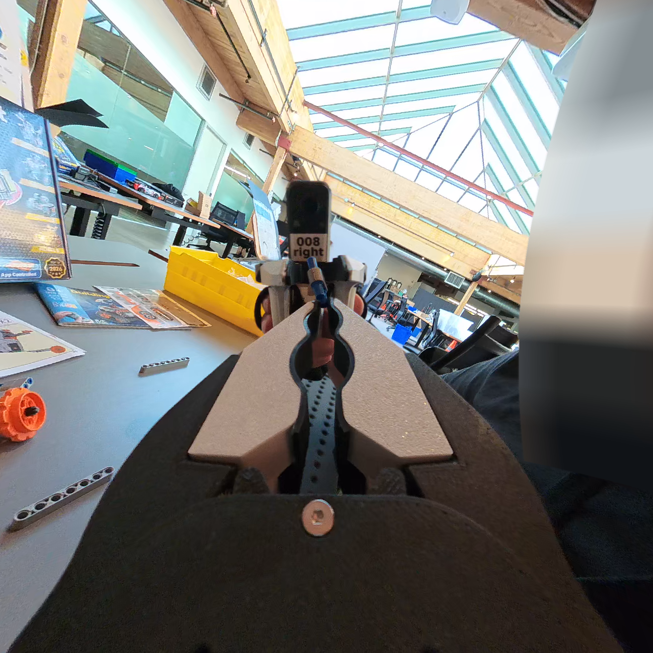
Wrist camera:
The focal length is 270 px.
The straight-line distance between the surface at (138,136) and the surface at (162,476) is 20.7 feet.
The straight-line distance between the surface at (263,56) and the surface at (127,92) is 7.1 feet.
The straight-line distance between the surface at (214,356) and the surface at (452,328) is 14.9 feet.
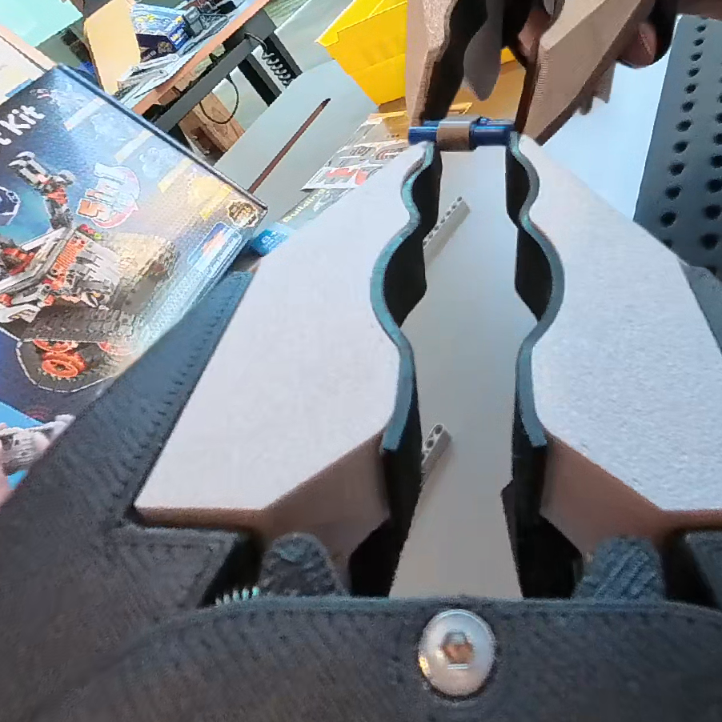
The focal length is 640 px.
The straight-line distance between the surface at (75,358) and the surface at (61,587) is 1.6 feet.
The straight-line distance between the surface at (320,555) and the surface at (666,226) is 1.0 feet.
The straight-line distance between the surface at (247,110) and the surface at (687,523) is 14.0 feet.
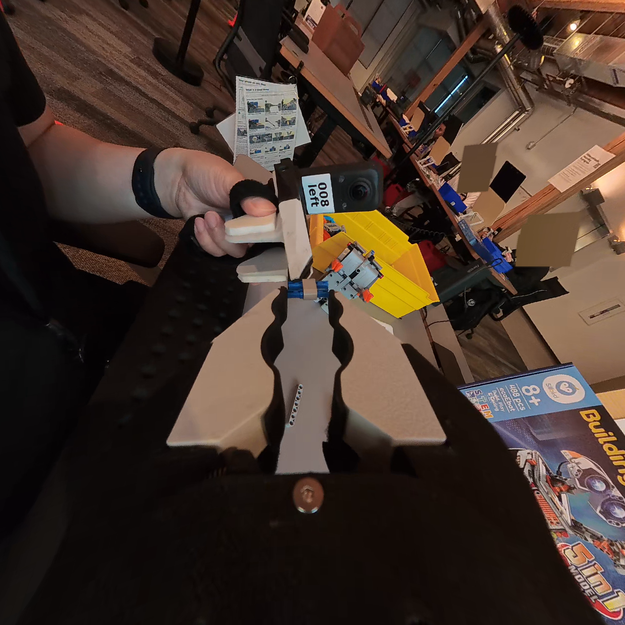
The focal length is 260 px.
The straight-line distance between the surface at (448,248) and the surface at (90,13) is 13.2 feet.
The straight-line distance between the surface at (178,82) and the surface at (297,127) is 4.6 feet.
The straight-line distance between the surface at (469,37) and the surface at (305,269) is 25.2 feet.
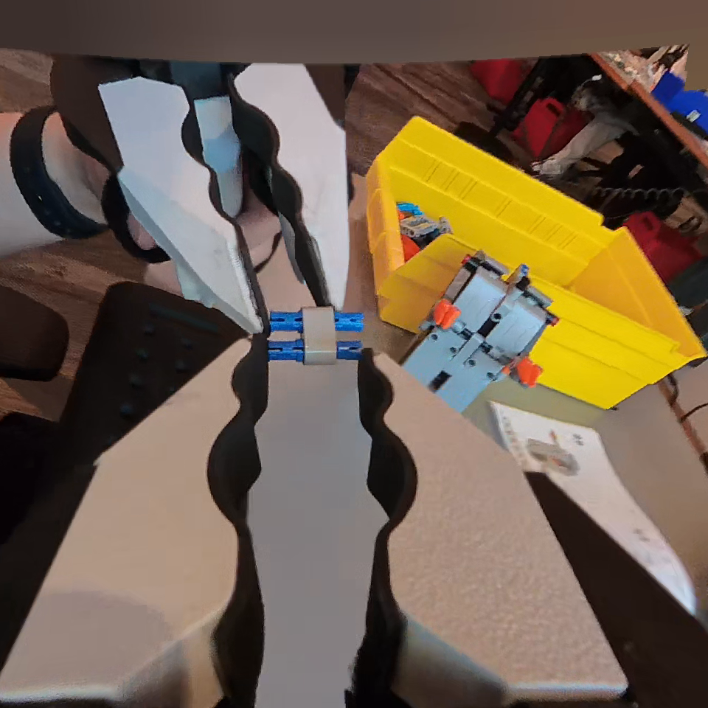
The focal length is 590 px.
The straight-line distance between the surface at (598,664) and the surface at (144,479) is 0.2 feet.
The straight-line distance between the surface at (125,220) and the surface at (692,402) is 2.4 feet.
The straight-line distance between the surface at (689,376) and the surface at (633,215) is 9.1 feet.
